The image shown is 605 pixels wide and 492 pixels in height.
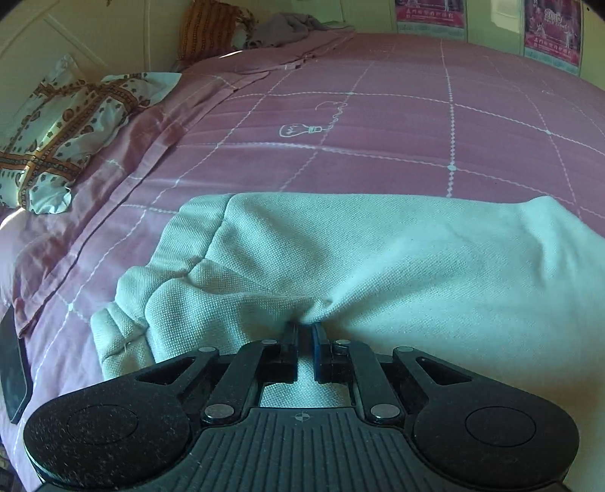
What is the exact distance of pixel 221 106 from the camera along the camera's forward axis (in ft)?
1.514

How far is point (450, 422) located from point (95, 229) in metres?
0.405

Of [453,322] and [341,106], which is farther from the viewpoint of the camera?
[341,106]

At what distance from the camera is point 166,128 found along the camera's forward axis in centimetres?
42.3

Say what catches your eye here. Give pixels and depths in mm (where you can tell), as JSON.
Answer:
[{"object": "pink bedspread", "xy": [378, 144], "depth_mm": 290}, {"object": "patterned pillow", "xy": [64, 132]}]

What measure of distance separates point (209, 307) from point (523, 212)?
0.786ft

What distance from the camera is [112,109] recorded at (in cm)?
37.2

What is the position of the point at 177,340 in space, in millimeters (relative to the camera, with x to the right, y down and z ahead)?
(-65, 41, 135)

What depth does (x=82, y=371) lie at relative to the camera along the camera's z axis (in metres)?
0.173

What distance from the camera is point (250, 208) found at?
0.196m

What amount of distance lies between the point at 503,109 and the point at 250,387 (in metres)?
0.466

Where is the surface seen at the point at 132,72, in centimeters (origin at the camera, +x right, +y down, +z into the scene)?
(-50.3, -56.3, 58.4)

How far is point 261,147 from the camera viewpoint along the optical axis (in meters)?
0.338

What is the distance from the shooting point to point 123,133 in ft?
1.273

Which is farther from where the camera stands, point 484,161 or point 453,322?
point 484,161

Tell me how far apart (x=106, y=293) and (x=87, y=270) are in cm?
6.6

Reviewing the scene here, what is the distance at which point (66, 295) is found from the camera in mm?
236

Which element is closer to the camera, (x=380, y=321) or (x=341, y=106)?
(x=380, y=321)
